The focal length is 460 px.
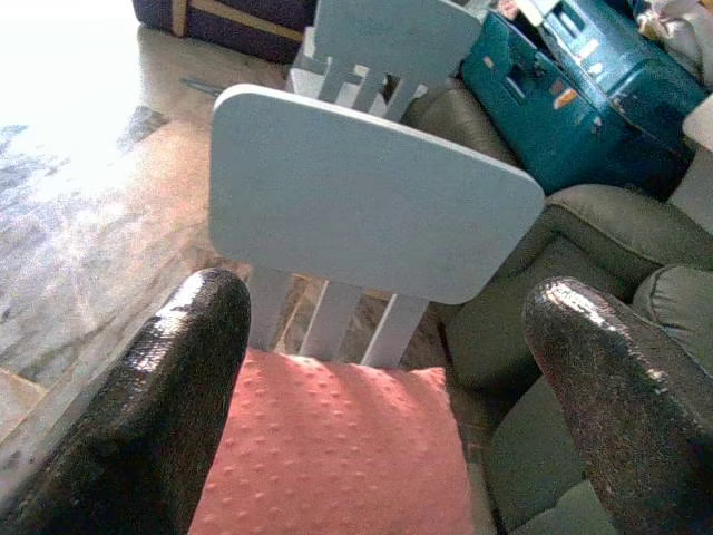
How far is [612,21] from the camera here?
0.888 m

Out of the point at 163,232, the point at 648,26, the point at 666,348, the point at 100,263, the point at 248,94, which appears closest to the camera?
the point at 666,348

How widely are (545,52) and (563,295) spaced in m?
1.095

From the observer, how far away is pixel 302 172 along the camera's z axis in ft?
1.499

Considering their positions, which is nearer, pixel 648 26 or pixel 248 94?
pixel 248 94

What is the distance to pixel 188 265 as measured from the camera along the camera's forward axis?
3.517ft

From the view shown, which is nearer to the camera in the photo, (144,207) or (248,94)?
(248,94)

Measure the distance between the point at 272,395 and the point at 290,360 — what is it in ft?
0.205

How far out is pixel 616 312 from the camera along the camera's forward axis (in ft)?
0.269

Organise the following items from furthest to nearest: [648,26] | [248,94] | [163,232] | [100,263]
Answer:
1. [163,232]
2. [100,263]
3. [648,26]
4. [248,94]

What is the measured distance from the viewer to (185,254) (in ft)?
3.576

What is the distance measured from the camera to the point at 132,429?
0.056 m

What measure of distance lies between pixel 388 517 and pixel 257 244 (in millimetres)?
323

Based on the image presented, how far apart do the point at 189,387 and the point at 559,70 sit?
1047mm

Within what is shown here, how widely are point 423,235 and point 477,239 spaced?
2.69 inches

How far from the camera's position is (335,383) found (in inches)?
22.08

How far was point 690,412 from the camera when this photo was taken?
0.197 ft

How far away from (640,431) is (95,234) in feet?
3.855

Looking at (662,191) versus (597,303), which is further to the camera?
(662,191)

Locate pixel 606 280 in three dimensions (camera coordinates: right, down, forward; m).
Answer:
(0.394, 0.025, 0.727)

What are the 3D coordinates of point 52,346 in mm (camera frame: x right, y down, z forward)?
(-583, 153, 838)

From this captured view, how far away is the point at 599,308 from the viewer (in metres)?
0.085

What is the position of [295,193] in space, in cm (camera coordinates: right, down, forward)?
(-7.0, -7.4, 46.9)
